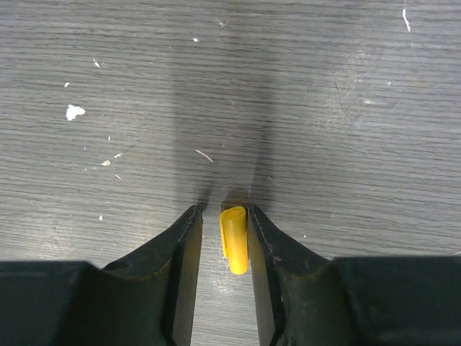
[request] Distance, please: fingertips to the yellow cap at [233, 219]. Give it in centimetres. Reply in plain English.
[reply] The yellow cap at [233, 219] sits 1.0 centimetres from the gripper's fingertips.
